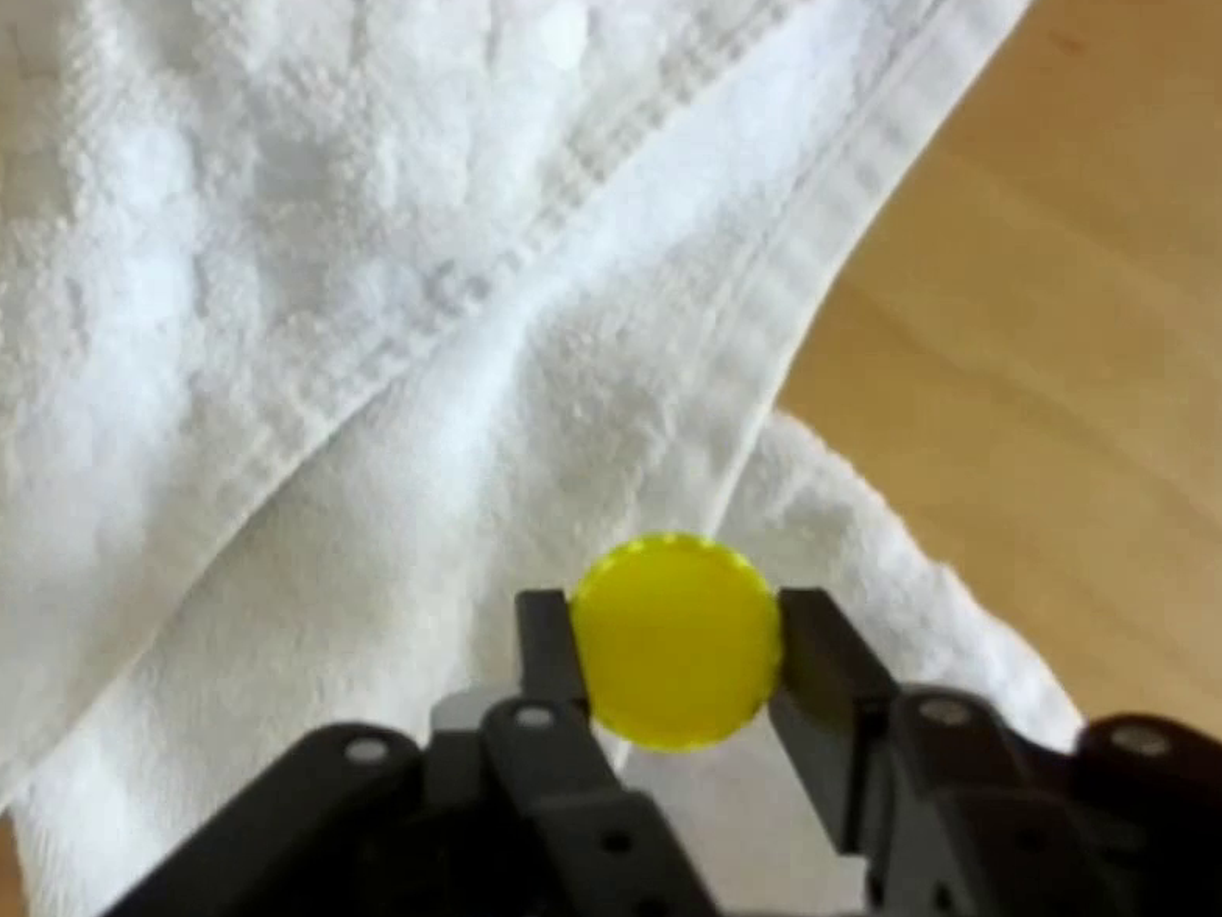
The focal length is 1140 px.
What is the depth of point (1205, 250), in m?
0.205
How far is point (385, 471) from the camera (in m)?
0.178
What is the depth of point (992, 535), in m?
0.213
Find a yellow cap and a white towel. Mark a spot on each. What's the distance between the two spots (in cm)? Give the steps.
Yellow cap: at (671, 604), depth ≈ 16.0 cm
White towel: at (421, 214), depth ≈ 15.3 cm
Difference in the image plane ≈ 6.3 cm
Depth difference = 16.0 - 15.3 = 0.7 cm
Total distance = sqrt(difference in the image plane^2 + depth difference^2) = sqrt(6.3^2 + 0.7^2) = 6.3 cm
